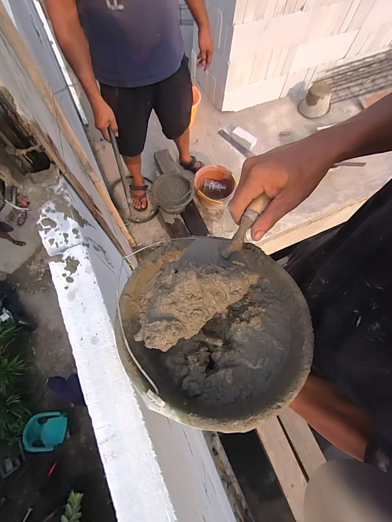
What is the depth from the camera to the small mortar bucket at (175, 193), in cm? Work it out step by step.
Edges: (150, 193), (194, 193)
Real size across the view ≈ 27.6 cm
Size in the image = 194 − 150 = 44 px
Focal length ≈ 240 px
Depth = focal length × real size ÷ size in the image = 240 × 27.6 ÷ 44 = 150.5 cm
